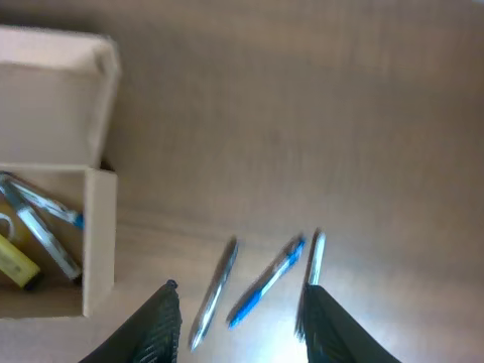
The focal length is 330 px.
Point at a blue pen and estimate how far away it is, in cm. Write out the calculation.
Location: (287, 257)
Edge pixels: (228, 320), (305, 239)
Apparent size = sqrt((305 - 228)^2 + (320 - 239)^2) = 112 px
True size: about 14.1 cm
Depth = focal length * true size / apparent size = 330 * 14.1 / 112 = 41.5 cm
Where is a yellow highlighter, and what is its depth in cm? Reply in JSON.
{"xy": [11, 261], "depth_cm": 34.4}
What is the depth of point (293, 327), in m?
0.42
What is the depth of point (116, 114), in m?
0.39
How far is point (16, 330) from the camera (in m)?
0.37
